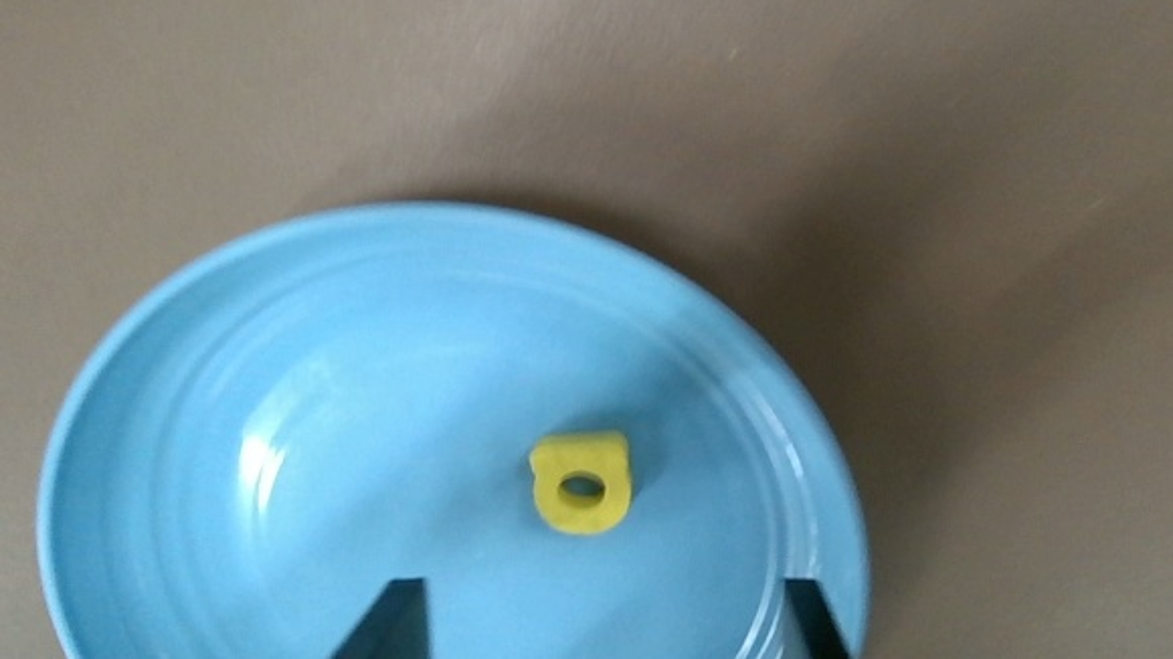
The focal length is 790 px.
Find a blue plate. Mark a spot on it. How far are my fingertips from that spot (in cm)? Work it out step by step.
Where the fingertips would meet: pixel (604, 610), depth ≈ 16.4 cm
Blue plate: pixel (243, 427), depth ≈ 19.3 cm
Ahead = object depth − fingertip depth = 19.3 − 16.4 = 2.9 cm
Right of the fingertips ≈ -9.1 cm
Down from the fingertips ≈ -3.4 cm
Total distance = √(ahead² + right² + down²) = √(2.9² + (-9.1)² + (-3.4)²) = 10.1 cm
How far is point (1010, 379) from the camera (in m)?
0.196
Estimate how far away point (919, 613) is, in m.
0.216
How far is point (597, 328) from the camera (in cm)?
18.1
